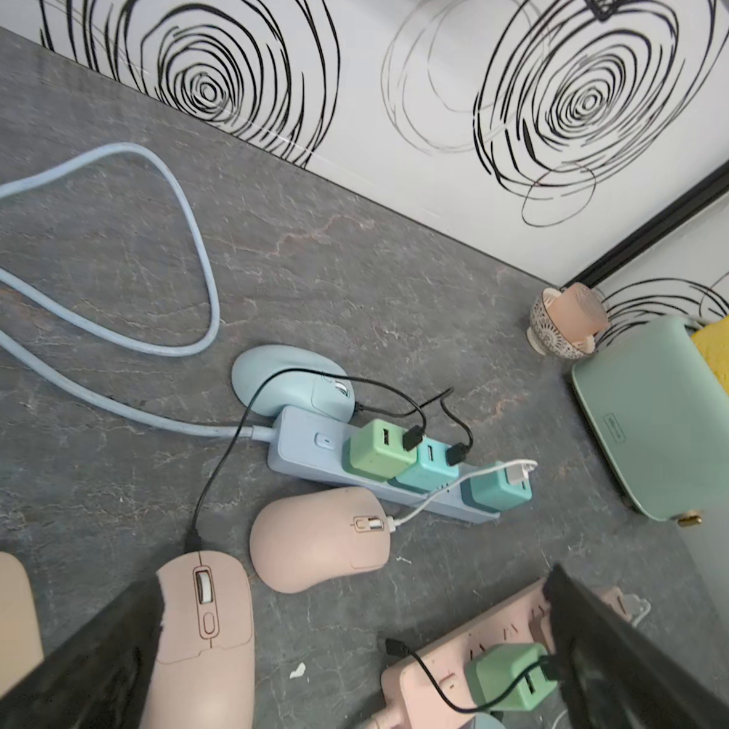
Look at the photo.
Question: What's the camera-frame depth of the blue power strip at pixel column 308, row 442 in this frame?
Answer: 32 centimeters

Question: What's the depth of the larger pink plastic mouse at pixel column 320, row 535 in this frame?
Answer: 28 centimeters

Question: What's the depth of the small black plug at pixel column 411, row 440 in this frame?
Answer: 30 centimeters

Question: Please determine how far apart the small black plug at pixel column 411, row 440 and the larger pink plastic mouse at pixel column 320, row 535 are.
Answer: 9 centimeters

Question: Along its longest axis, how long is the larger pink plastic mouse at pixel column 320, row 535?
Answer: 11 centimeters

